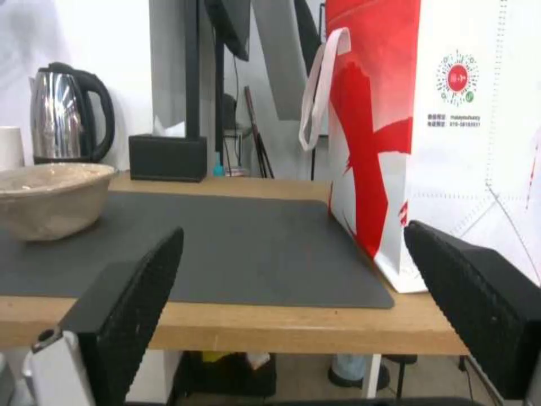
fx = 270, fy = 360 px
[request] how far is the round beige-brown bowl at (51, 198) from the takeout bag at (451, 140) in real life
(Unit: cm)
[reply] About 49 centimeters
[request] What's farther from the viewpoint: the takeout bag at (451, 140) or the round beige-brown bowl at (51, 198)?
[reply] The round beige-brown bowl
[request] So which is further, the surface at (127, 175) or the surface at (63, 89)?
[reply] The surface at (127, 175)
